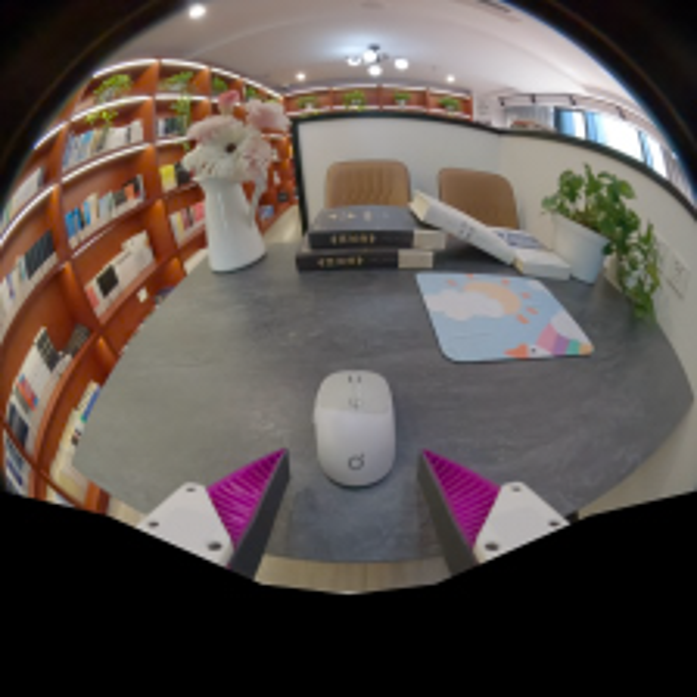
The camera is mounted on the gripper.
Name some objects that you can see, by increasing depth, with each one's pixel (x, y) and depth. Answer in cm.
1. white computer mouse: [353, 409], 20.2 cm
2. light blue mouse pad: [474, 318], 33.1 cm
3. white book: [430, 210], 40.2 cm
4. white book: [539, 262], 41.2 cm
5. black book: [368, 225], 43.8 cm
6. black book: [309, 259], 44.3 cm
7. white vase: [234, 241], 47.1 cm
8. brown chair: [486, 197], 93.6 cm
9. brown chair: [368, 182], 114.4 cm

